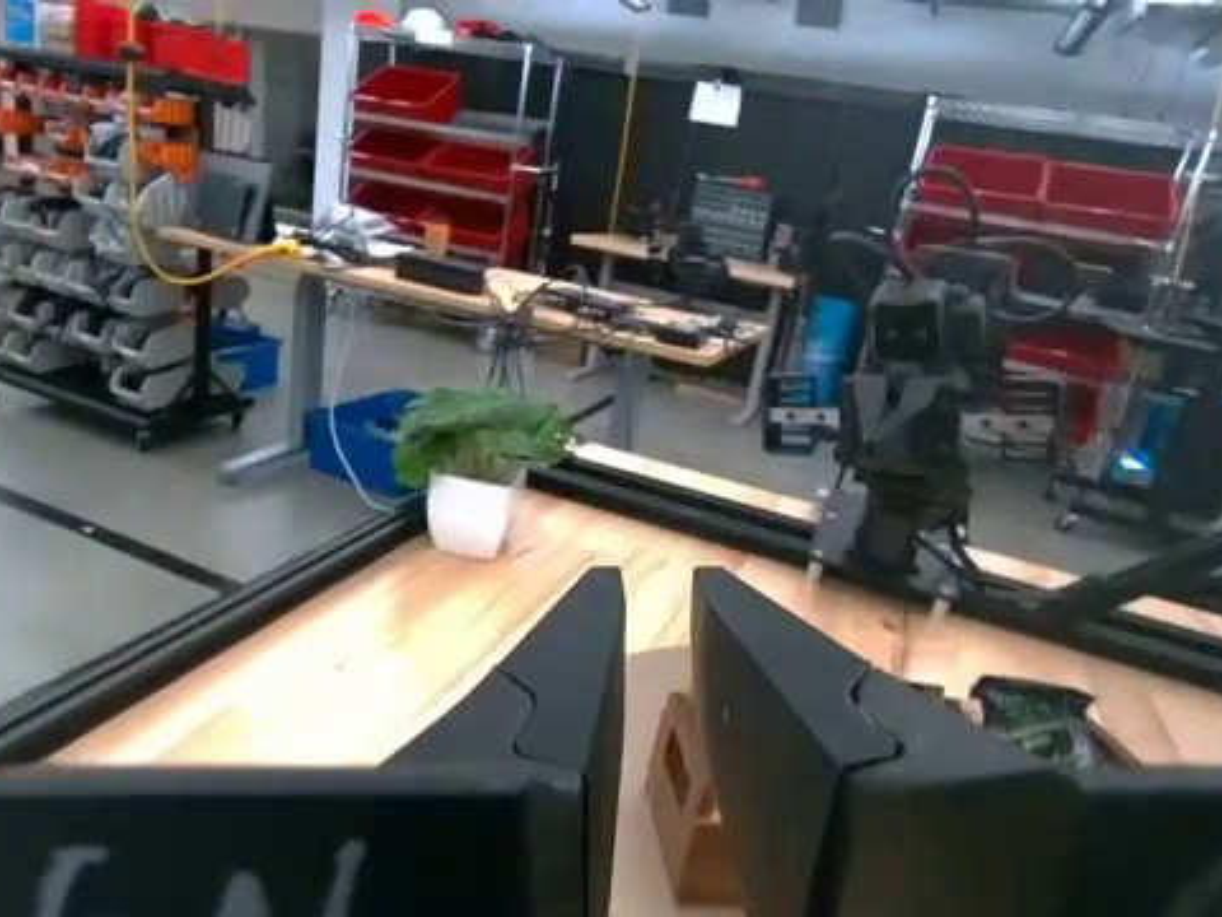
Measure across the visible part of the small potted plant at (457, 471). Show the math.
Actual span ≈ 11.4 cm
Edges: (428, 515), (509, 395)
Span in pixels = sqrt((509 - 428)^2 + (515 - 395)^2) = 145 px
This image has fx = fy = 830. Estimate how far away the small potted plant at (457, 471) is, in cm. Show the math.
Depth = focal length * actual span / span in pixels = 830 * 11.4 / 145 = 65.3 cm
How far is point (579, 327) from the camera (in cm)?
206.8
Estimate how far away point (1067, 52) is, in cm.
399.4
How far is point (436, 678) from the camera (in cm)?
50.1
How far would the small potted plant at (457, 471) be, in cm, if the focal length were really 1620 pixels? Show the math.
Depth = focal length * actual span / span in pixels = 1620 * 11.4 / 145 = 127.4 cm
